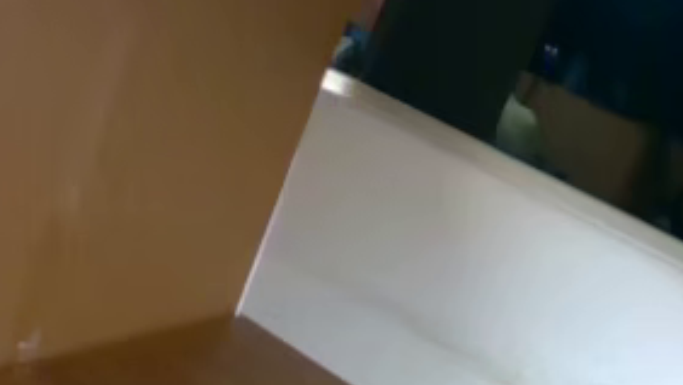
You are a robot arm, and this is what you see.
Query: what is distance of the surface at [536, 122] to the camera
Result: 1082 millimeters
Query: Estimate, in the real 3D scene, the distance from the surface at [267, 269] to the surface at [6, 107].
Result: 551 millimeters
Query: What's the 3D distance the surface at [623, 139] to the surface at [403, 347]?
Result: 411 millimeters
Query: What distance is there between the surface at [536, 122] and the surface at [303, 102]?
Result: 324 millimeters
